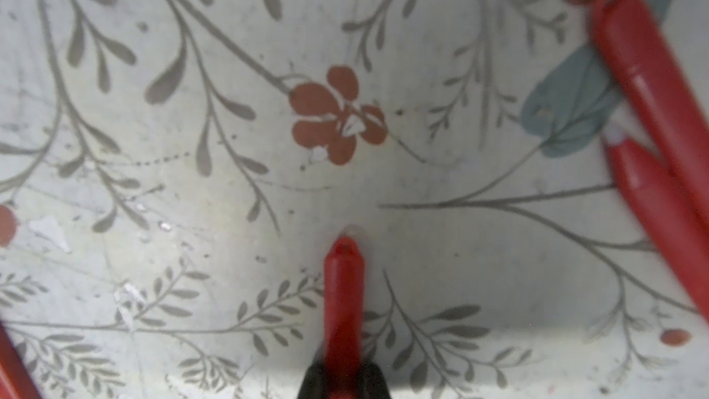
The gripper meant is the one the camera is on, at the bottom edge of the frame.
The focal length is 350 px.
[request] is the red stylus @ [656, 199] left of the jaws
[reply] No
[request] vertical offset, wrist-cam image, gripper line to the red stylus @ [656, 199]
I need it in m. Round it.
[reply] 0.05 meters up
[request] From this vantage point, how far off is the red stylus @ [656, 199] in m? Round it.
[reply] 0.07 meters
